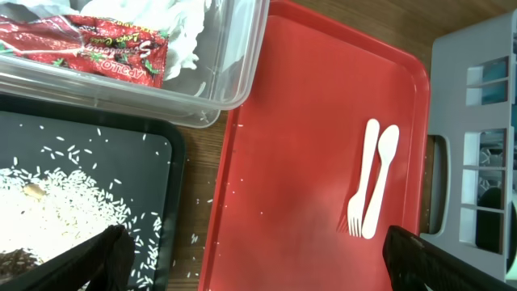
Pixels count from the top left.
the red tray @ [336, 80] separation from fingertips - 29.7 centimetres
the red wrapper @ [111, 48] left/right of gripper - Left
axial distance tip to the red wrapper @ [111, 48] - 16.2 centimetres
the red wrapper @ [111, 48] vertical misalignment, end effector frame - Up by 5.0 centimetres
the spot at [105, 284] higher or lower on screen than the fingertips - Lower
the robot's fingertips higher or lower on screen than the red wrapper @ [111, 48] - Lower
